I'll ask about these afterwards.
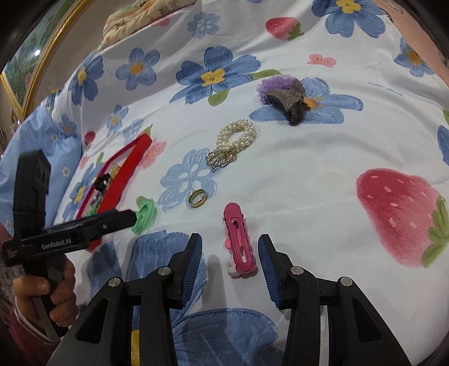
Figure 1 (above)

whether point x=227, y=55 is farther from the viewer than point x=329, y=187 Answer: Yep
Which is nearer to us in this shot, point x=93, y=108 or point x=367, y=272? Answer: Point x=367, y=272
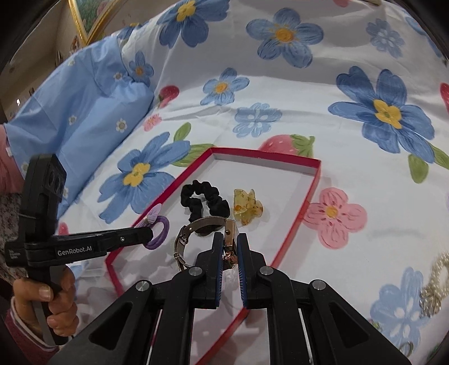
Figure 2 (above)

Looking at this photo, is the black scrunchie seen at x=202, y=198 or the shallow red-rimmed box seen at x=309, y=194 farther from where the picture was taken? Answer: The black scrunchie
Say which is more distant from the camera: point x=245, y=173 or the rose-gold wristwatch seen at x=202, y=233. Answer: Point x=245, y=173
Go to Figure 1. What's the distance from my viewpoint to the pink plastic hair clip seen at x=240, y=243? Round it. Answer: 5 in
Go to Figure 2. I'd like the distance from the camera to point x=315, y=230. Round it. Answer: 7 in
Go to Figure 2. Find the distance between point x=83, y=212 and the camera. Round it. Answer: 14 in
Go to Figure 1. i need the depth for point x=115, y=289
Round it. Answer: 2 in
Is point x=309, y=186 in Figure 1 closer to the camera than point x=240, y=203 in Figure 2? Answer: Yep
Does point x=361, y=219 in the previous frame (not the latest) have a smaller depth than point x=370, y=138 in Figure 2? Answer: Yep
